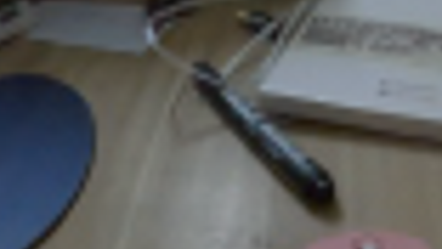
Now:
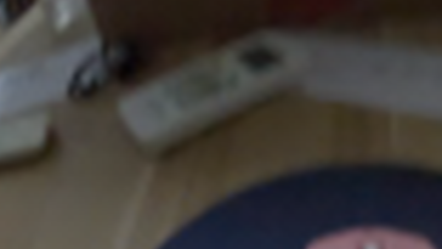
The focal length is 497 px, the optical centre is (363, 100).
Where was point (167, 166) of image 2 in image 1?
out of view
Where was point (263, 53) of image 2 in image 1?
[12, 12]
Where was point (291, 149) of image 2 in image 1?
out of view
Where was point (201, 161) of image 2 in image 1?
out of view
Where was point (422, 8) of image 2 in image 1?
out of view
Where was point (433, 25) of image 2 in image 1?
out of view
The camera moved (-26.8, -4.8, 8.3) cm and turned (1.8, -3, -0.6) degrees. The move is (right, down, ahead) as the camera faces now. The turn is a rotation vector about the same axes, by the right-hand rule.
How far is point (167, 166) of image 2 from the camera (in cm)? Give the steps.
In image 1: out of view, so can't triangulate
Depth: about 28.1 cm
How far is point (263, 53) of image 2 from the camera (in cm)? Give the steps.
In image 1: (12, 12)
Lens distortion: too large to triangulate
Depth: about 34.8 cm
